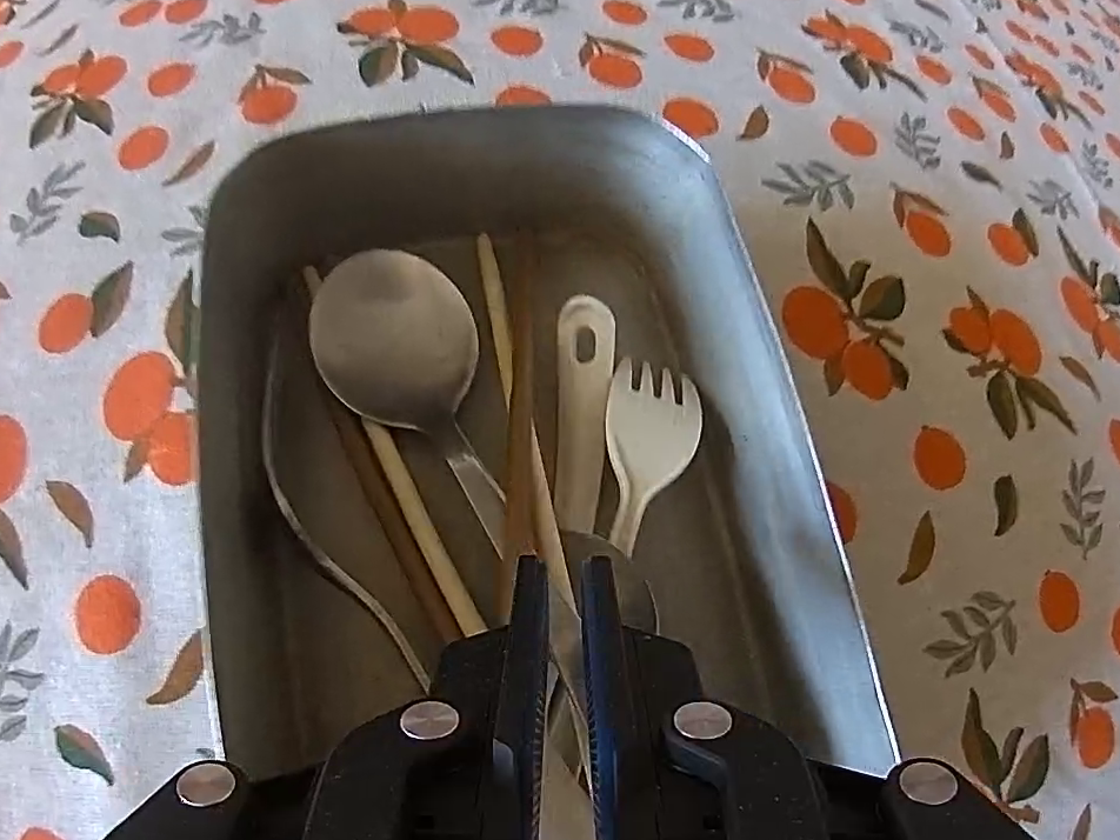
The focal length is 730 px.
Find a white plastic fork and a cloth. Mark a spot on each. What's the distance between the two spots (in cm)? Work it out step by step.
White plastic fork: pixel (657, 419), depth ≈ 17.7 cm
Cloth: pixel (1107, 706), depth ≈ 17.9 cm
Gap in the image plane ≈ 19.0 cm
Depth gap = 17.9 - 17.7 = 0.2 cm
Total distance = √(gap in the image plane² + depth gap²) = √(19.0² + 0.2²) = 19.0 cm
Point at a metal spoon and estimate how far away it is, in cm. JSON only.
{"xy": [388, 328], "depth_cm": 17.7}
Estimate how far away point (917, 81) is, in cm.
29.1
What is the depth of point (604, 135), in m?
0.180
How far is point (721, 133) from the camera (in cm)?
25.2
